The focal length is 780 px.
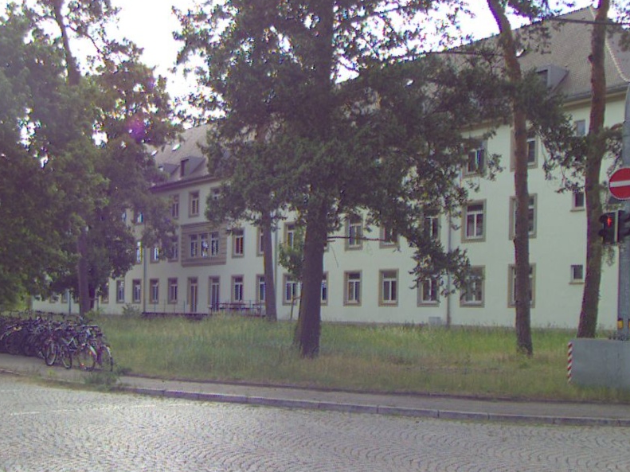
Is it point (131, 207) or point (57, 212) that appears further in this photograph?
point (131, 207)

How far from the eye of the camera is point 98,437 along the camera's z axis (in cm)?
858

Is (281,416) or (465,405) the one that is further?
(465,405)

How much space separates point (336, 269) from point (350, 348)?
104ft

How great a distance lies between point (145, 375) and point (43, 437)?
758 cm

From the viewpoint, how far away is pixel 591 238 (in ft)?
63.0

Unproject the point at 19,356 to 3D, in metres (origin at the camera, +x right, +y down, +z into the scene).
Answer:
(-8.26, 3.20, 20.90)

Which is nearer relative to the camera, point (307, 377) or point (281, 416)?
point (281, 416)

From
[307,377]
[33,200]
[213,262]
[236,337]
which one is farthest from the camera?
[213,262]

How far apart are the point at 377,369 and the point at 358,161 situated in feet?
13.8

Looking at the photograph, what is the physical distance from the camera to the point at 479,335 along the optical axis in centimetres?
3200

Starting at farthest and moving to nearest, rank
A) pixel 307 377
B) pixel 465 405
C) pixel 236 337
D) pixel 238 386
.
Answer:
pixel 236 337 → pixel 307 377 → pixel 238 386 → pixel 465 405

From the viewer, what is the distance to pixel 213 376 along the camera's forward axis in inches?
622

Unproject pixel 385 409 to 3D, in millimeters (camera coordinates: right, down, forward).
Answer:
(1089, 2618, 12496)

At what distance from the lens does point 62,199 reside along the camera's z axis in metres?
27.0

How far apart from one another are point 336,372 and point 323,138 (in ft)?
14.5

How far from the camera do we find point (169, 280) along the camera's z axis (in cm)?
6770

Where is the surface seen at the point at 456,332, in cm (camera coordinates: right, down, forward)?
(571, 388, 3371)

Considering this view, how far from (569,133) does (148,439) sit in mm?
13889

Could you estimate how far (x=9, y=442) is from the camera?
322 inches

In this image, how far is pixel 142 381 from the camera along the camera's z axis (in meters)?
14.7

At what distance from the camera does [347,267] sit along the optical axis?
173 ft

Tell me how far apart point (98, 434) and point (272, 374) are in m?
7.23
